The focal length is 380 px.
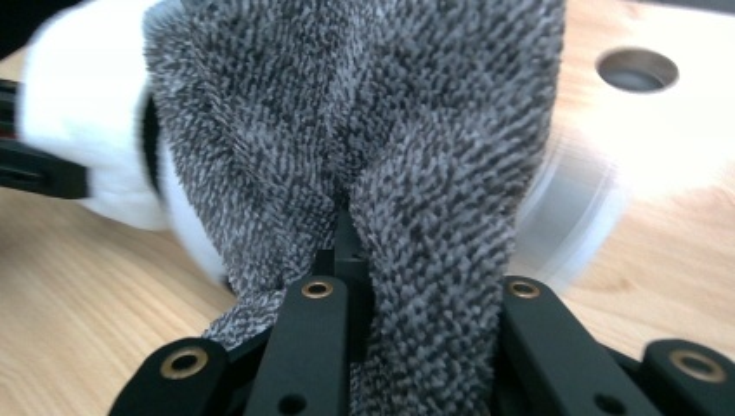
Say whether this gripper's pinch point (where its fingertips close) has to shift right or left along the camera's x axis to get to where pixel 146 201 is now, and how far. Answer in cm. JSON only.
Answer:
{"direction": "left", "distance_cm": 11.8}

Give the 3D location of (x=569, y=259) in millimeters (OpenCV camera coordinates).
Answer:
(105, 27, 194)

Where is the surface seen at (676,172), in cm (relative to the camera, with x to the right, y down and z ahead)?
(17.6, -2.0, 21.2)

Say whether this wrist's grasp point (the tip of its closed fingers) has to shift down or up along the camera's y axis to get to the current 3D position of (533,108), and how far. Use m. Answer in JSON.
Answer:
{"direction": "up", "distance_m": 0.024}

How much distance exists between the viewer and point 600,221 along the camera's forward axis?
20.3cm

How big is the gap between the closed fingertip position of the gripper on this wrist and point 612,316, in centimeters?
13.2

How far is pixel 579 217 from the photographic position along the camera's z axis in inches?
8.10

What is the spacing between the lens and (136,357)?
0.197 m

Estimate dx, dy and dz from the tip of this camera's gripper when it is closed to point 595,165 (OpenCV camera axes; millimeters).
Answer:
(127, -32, 110)

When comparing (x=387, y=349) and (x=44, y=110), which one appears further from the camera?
(x=44, y=110)

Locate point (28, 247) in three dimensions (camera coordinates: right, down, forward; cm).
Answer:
(-22.6, 2.6, 25.0)

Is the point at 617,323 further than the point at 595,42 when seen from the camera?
No

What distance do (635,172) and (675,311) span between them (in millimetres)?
81

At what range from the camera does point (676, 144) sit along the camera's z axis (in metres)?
0.222

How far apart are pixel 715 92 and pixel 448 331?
0.938ft

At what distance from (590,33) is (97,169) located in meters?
0.340

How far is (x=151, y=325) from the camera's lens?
206 mm

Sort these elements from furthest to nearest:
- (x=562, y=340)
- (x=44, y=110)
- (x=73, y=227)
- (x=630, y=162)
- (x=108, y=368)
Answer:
(x=73, y=227), (x=630, y=162), (x=108, y=368), (x=44, y=110), (x=562, y=340)

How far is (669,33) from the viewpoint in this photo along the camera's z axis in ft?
0.902

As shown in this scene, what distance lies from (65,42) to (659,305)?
0.299 meters

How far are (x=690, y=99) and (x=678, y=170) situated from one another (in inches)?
2.46

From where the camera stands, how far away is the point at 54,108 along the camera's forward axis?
0.555 ft

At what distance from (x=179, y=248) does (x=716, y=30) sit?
1.308 feet

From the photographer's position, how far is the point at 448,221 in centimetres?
6.9

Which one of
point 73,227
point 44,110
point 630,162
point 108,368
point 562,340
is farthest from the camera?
point 73,227

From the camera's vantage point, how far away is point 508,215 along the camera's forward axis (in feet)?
0.226

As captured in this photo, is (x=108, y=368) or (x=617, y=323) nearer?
(x=617, y=323)
